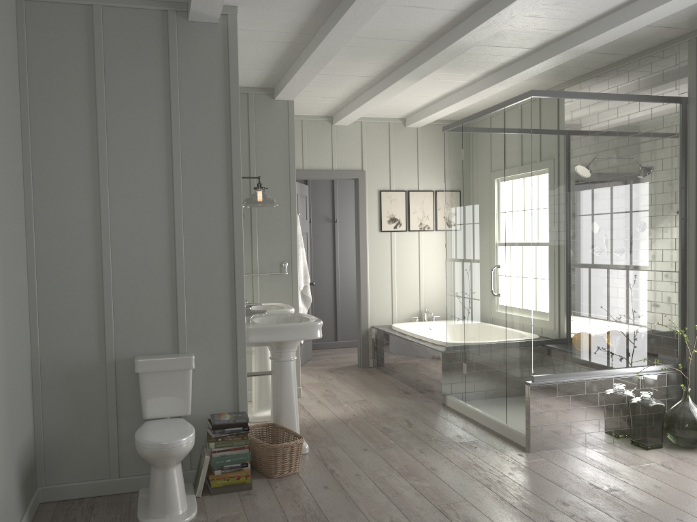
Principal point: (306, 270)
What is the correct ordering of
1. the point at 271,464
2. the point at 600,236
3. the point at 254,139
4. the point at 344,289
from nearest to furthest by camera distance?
the point at 271,464, the point at 600,236, the point at 254,139, the point at 344,289

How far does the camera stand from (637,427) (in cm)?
399

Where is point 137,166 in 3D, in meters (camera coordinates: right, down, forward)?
(-0.95, -0.59, 3.39)

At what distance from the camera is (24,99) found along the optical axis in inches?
127

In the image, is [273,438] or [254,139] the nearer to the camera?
[273,438]

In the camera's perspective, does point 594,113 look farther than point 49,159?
Yes

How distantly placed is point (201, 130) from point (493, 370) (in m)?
2.69

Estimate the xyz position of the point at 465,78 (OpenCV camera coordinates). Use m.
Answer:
(1.36, -1.64, 5.14)

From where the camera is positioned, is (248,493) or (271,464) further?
(271,464)

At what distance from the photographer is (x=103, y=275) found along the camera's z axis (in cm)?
335

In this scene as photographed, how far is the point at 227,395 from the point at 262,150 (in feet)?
8.30

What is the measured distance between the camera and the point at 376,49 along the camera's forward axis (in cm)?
432

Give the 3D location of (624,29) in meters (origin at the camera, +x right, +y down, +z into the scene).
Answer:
(1.97, -1.49, 3.73)

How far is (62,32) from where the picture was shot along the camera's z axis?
3.26 m

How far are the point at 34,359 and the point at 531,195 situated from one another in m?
3.17

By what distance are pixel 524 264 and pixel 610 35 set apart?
154 cm

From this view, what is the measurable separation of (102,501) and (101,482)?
0.11 m

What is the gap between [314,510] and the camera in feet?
10.4

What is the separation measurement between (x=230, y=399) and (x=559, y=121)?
109 inches

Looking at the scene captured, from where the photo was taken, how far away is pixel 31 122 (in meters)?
3.24

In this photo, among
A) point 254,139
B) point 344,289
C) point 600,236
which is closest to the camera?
point 600,236

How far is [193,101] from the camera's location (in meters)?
3.45

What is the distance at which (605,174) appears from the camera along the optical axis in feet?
13.3
